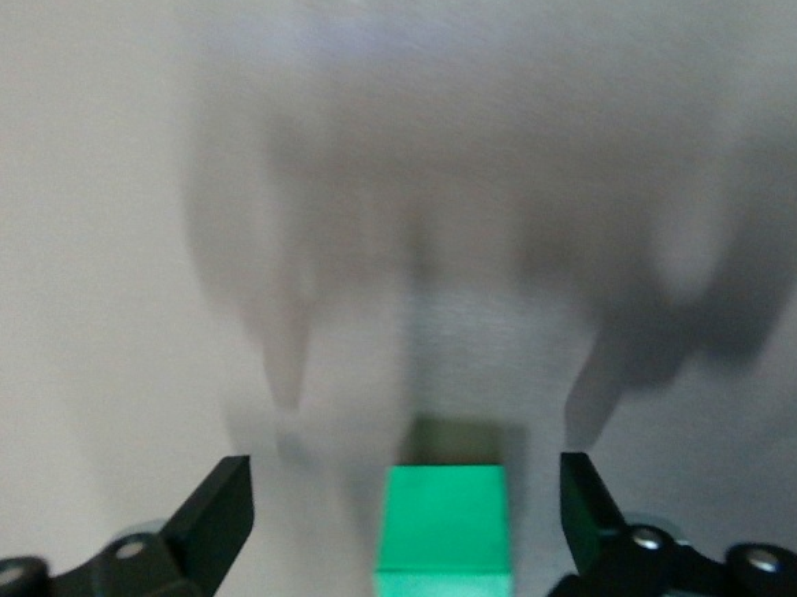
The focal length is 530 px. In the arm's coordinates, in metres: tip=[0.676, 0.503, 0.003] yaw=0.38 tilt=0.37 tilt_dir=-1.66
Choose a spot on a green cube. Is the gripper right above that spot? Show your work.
Green cube: at (441, 527)
Spot straight below the gripper: (406, 463)
Gap right in the image ≈ 0.015 m
Gap up in the image ≈ 0.005 m, ignoring height (the point only appears below the landing spot because of the viewpoint)
Image right, in the arm's axes = (cos(yaw), sin(yaw)) = (cos(0.38), sin(0.38)) = (0.929, 0.371)
Image up, in the arm's axes = (-sin(yaw), cos(yaw)) = (-0.371, 0.929)
Move = gap right × image right + gap up × image up = 0.015 × (0.929, 0.371) + 0.005 × (-0.371, 0.929) = (0.012, 0.010) m
Target = tip + move = (0.676, 0.503) + (0.012, 0.010) = (0.688, 0.513) m
Distance to move = √(0.012² + 0.010²) = 0.016 m
Lined up (within 0.02 m)? 0.016 < 0.02, so yes
